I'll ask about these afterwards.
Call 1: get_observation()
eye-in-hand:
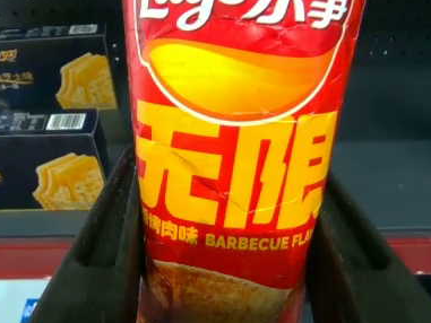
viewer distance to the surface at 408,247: 359 millimetres
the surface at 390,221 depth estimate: 372 millimetres
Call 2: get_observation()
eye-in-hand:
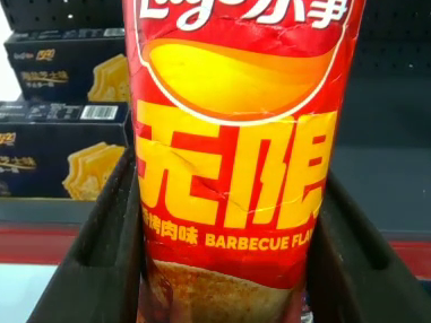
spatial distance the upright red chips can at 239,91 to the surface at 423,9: 548 millimetres
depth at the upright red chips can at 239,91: 68 millimetres
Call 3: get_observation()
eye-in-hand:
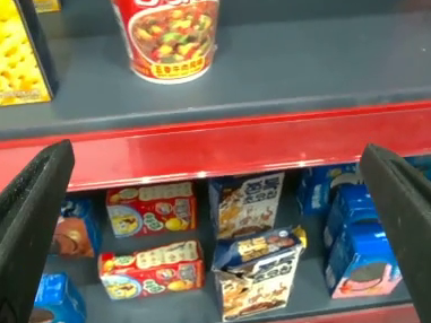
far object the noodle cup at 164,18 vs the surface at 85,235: the surface at 85,235
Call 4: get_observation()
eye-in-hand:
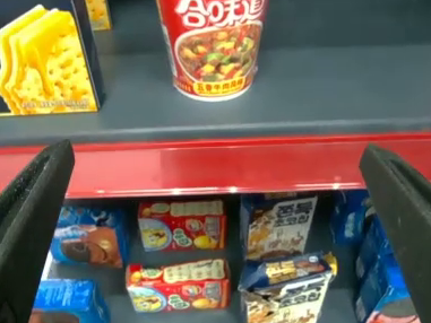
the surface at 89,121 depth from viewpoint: 279 millimetres
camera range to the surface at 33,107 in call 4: 281 millimetres
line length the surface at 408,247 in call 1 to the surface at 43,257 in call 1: 351 millimetres
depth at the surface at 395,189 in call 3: 109 millimetres
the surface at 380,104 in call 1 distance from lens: 501 millimetres
